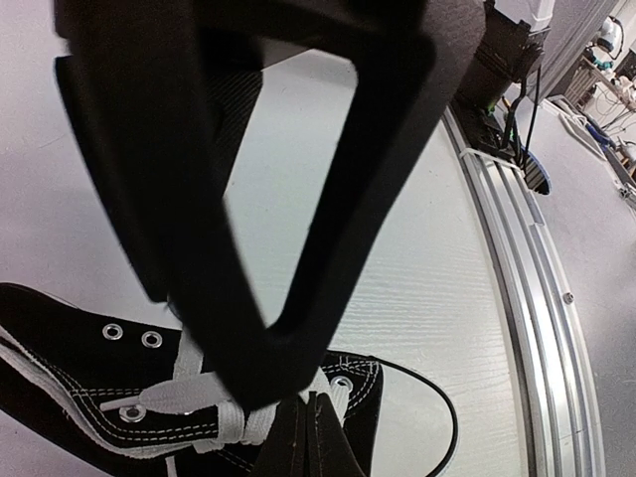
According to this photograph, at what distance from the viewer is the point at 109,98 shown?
30 mm

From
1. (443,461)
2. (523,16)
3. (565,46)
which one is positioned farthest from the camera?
(565,46)

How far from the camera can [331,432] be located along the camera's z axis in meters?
0.069

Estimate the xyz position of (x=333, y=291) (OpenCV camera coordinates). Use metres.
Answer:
(0.004, 0.011, 0.061)

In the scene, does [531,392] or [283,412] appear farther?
[531,392]

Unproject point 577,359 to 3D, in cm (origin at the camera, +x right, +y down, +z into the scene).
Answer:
(23.4, 11.1, 21.6)

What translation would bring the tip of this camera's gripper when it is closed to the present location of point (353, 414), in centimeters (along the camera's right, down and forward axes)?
(1.8, 2.4, 3.3)

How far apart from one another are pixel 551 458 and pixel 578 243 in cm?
26.2

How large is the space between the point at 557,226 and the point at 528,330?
0.174 m

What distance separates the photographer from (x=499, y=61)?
0.311m

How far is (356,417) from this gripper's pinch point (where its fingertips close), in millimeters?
46

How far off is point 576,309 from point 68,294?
407 mm

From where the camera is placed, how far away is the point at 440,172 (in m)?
0.310

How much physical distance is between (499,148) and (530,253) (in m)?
0.138

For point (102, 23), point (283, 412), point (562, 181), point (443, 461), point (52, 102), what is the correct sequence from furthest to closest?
point (562, 181), point (52, 102), point (443, 461), point (283, 412), point (102, 23)

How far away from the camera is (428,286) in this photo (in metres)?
0.229

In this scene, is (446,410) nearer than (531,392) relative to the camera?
Yes

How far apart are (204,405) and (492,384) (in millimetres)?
198

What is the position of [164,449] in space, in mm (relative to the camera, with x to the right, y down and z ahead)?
(-48, 72, 89)

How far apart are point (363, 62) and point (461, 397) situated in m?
0.213

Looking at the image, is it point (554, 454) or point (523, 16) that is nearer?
point (554, 454)

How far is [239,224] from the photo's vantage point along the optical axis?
0.691ft

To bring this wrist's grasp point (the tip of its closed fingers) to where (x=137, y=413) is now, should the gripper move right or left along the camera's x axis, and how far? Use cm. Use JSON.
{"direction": "left", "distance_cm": 5.9}

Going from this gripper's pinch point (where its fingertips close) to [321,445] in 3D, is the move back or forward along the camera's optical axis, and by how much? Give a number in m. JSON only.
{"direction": "back", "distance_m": 0.029}

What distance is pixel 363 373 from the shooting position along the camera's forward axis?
141 millimetres

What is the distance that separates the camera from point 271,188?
235 millimetres

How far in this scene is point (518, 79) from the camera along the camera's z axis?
31.6cm
